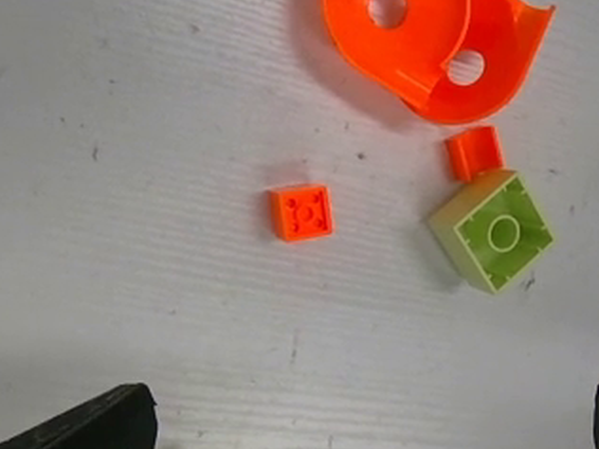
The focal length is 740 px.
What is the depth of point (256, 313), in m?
0.251
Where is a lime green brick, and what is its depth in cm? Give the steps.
Position in the image: (491, 232)
Edges: (465, 188), (520, 271)
Size in pixels = √((520 − 465)² + (271 − 188)²) = 100 px
Actual size ≈ 3.6 cm
Depth = focal length × actual size / size in pixels = 740 × 3.6 / 100 = 26.6 cm
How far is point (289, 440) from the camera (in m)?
0.267
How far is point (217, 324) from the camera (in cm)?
24.6
